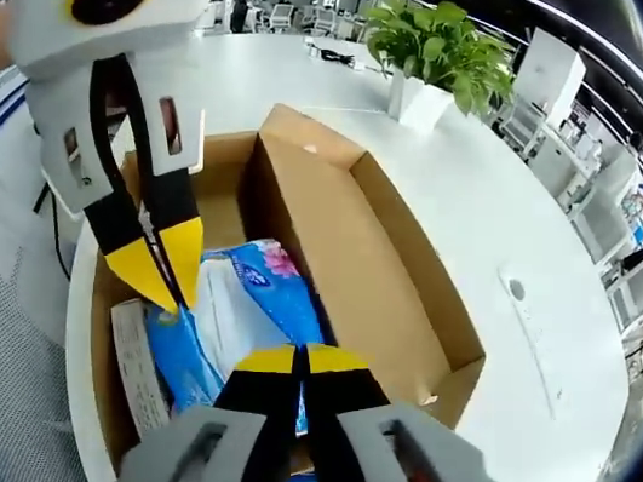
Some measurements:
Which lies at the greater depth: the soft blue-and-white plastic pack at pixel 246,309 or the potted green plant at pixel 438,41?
The potted green plant is farther.
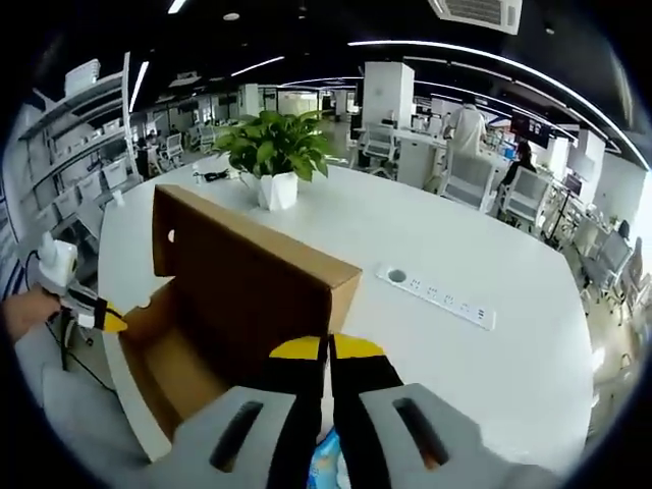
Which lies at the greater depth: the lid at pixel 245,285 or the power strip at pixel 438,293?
The power strip is farther.
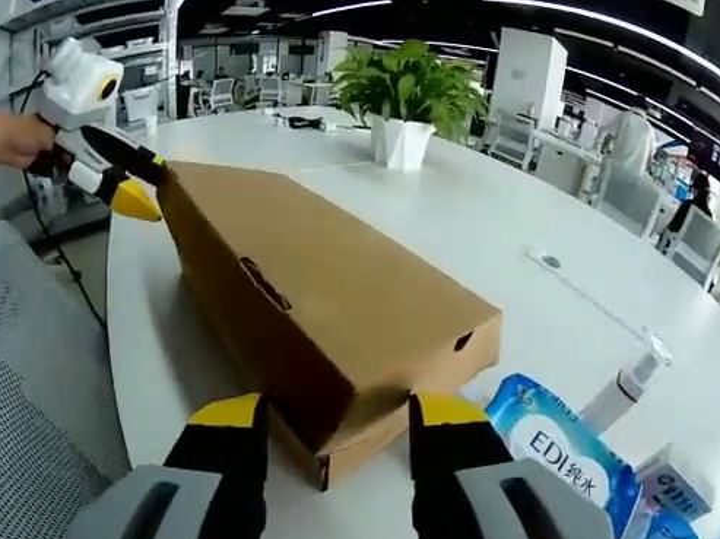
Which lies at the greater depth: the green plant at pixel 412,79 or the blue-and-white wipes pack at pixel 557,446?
The green plant is farther.
